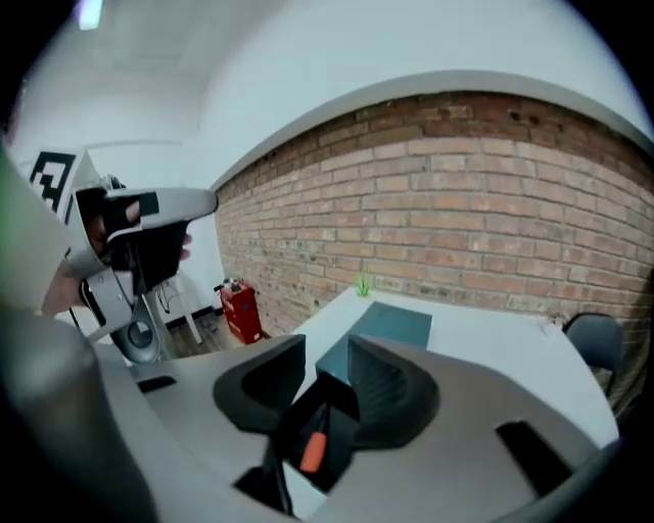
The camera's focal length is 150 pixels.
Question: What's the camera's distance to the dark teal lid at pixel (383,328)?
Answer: 27.5 cm

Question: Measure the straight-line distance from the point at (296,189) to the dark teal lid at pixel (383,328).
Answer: 68.7 cm

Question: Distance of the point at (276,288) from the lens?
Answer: 98.7 cm

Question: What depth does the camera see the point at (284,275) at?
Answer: 89.9 cm

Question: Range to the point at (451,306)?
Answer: 41.4 cm

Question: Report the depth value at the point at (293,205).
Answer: 73.7 cm

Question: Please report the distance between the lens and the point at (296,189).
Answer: 70.3 cm

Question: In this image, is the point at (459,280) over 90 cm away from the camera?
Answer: no

